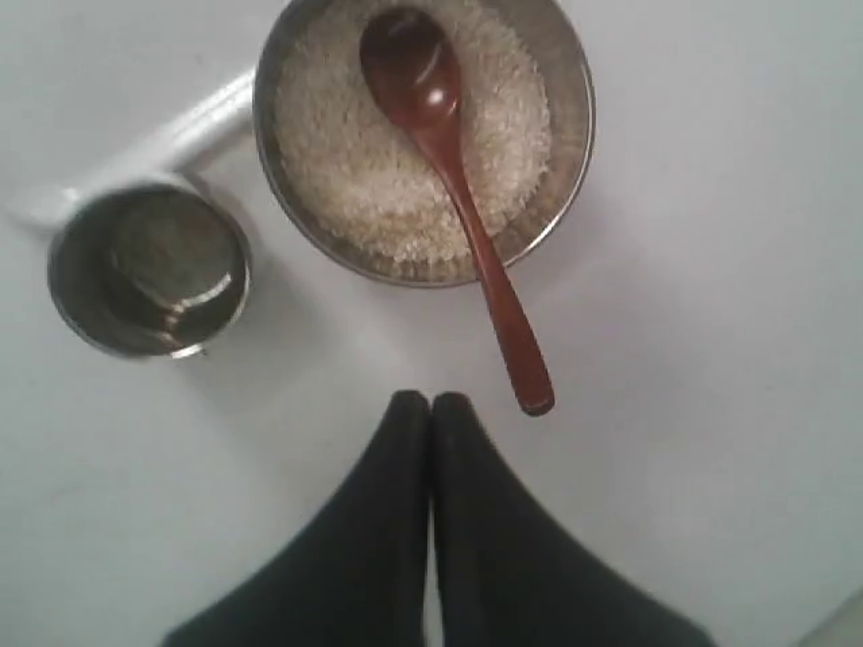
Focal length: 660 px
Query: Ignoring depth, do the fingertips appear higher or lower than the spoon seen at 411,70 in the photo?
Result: Lower
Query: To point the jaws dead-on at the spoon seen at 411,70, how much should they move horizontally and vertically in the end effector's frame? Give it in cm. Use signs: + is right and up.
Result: (0, 6)
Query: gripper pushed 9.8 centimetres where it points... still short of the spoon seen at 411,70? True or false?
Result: True
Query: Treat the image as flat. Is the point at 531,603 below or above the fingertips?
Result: Below
